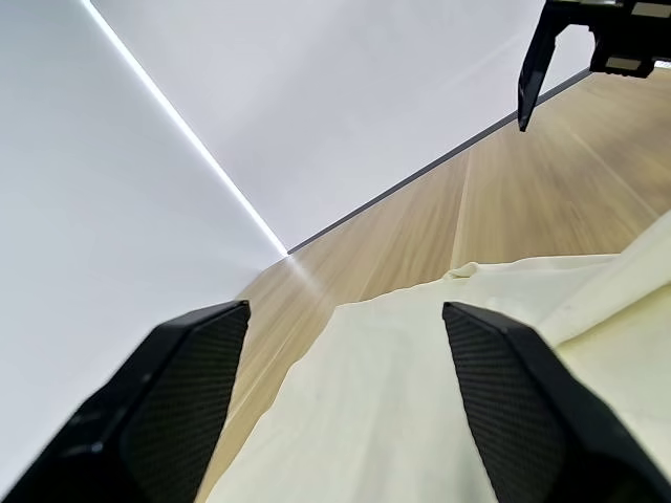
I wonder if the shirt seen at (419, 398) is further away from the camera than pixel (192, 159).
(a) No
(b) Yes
(a)
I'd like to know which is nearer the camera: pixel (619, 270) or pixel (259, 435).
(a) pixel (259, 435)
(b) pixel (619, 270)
(b)
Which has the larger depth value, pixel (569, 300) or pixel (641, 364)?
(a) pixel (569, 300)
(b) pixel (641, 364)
(a)
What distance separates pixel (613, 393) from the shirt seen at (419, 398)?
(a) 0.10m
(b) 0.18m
(a)
